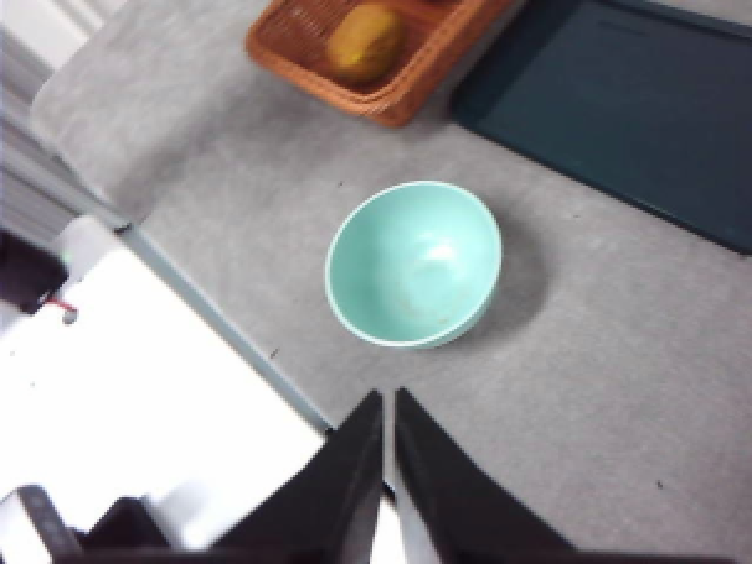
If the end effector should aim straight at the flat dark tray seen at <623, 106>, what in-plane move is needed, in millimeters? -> Right by 177mm; up by 50mm.
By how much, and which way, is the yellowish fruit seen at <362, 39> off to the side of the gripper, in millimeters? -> Left by 19mm.
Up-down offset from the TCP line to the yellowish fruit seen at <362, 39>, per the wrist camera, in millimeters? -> Up by 100mm.
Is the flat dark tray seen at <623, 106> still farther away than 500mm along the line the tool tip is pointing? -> No.
